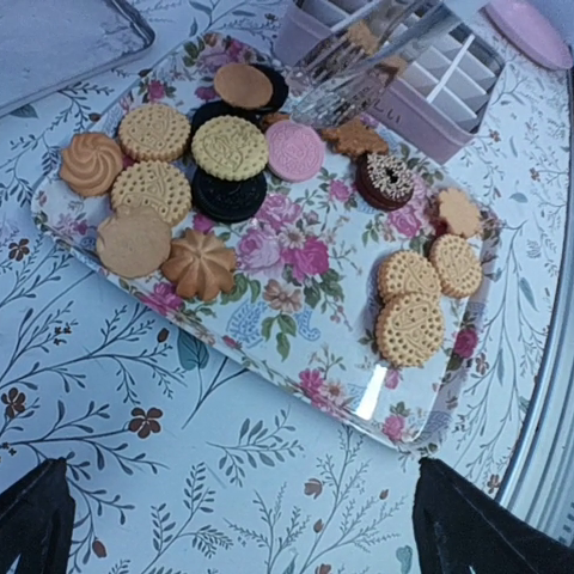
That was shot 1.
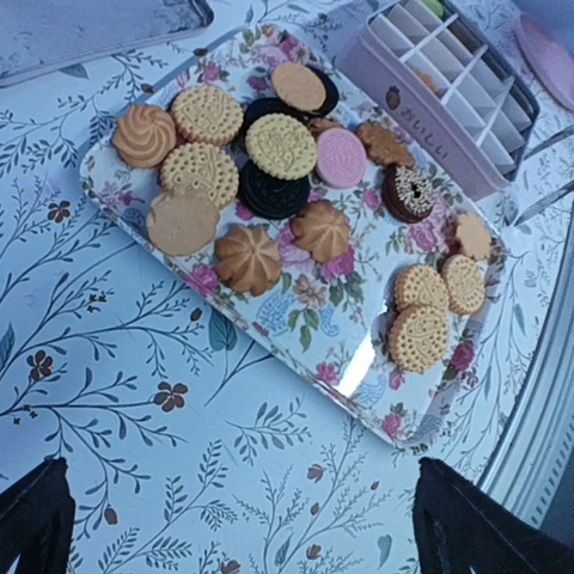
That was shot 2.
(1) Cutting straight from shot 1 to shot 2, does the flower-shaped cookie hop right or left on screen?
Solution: right
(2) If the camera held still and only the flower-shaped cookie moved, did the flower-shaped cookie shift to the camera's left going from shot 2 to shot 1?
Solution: yes
